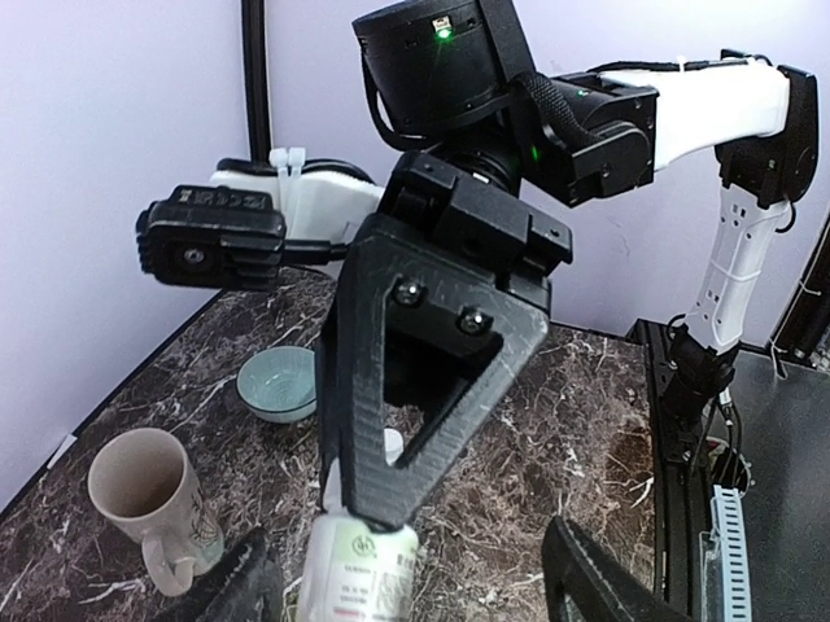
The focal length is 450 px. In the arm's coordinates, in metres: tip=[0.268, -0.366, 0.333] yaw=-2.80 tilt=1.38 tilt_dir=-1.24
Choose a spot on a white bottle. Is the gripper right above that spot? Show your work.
White bottle: at (358, 573)
Spot straight below the gripper: (413, 565)
Gap right in the picture ≈ -0.013 m
Gap up in the picture ≈ -0.003 m
Picture right, in the arm's axes = (cos(yaw), sin(yaw)) = (cos(-2.80), sin(-2.80)) = (-0.942, -0.335)
Picture up, in the arm's axes = (-sin(yaw), cos(yaw)) = (0.335, -0.942)
Move = gap right · picture right + gap up · picture up = -0.013 · (-0.942, -0.335) + (-0.003) · (0.335, -0.942) = (0.011, 0.007) m
New position = tip + move = (0.268, -0.366) + (0.011, 0.007) = (0.279, -0.359) m
Distance to move = √(0.011² + 0.007²) = 0.013 m
Lined up (within 0.02 m)? 0.013 < 0.02, so yes
